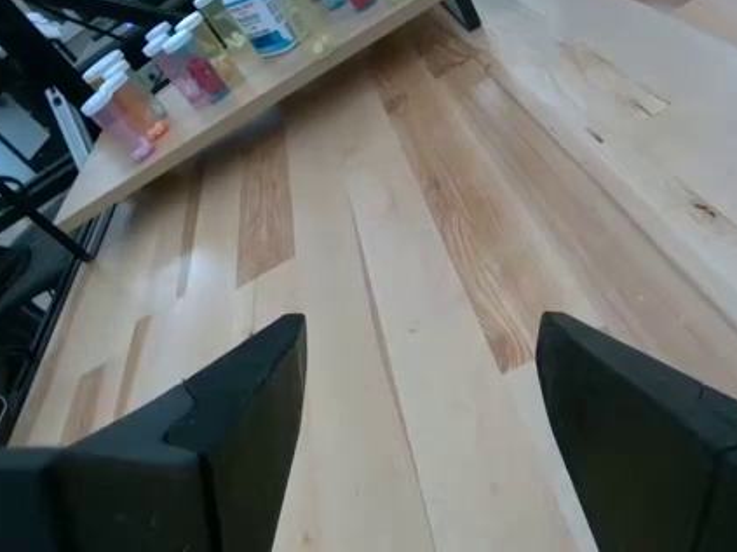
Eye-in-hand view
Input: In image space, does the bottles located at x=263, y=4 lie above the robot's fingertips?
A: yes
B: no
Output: A
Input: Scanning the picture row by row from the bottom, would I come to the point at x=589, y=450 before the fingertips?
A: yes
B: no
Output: A
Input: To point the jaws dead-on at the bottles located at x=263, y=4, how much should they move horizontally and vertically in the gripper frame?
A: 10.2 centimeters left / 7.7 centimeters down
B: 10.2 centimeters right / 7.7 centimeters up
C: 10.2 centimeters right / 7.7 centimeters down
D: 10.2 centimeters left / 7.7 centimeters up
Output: D
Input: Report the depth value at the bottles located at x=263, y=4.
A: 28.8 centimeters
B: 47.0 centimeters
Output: B
